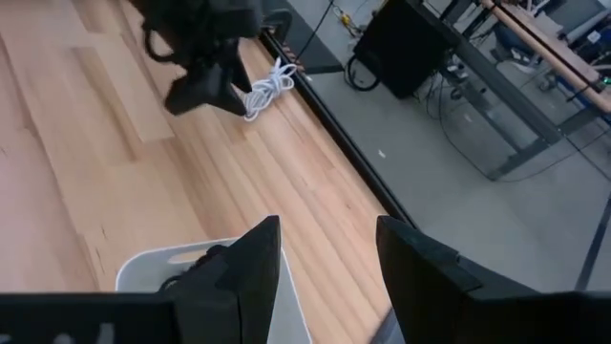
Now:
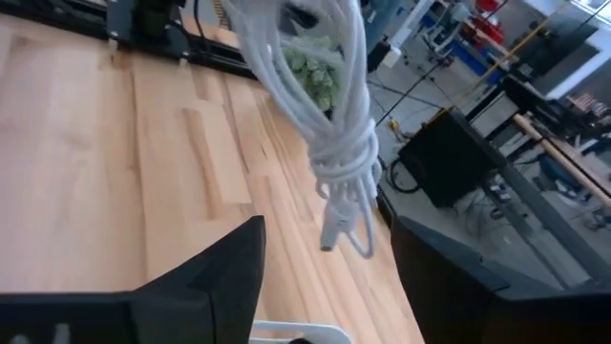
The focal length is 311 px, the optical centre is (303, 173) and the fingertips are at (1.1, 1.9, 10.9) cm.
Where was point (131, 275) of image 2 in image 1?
[56, 232]
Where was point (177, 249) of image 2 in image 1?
[103, 197]
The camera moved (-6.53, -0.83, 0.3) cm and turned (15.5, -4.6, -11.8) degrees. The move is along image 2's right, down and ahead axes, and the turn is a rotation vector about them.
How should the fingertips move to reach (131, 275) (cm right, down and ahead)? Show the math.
Same point in image 1: (56, 232)
Lens distortion: small
Corrected for the turn = (56, 232) rotated by (-15.5, 4.6, 11.8) degrees = (64, 267)
Disparity in x = 64 - 131 = -67 px
Pixels from centre = 64 - 303 = -239 px
Depth = (focal length * move right - pixels from centre * move ahead) / disparity = (311 * (-6.53) - (-239) * 0.3) / (-67) = (-2030.83 - (-71.7)) / (-67) = -1959.13 / (-67) = 29.2 cm
Right of the camera: about -16.3 cm
Down from the camera: about 9.7 cm
Offset = (right, down, depth) - fingertips = (-16.3, 9.7, 29.2) - (1.1, 1.9, 10.9) = (-17.4, 7.8, 18.3) cm
Between the fingers? no
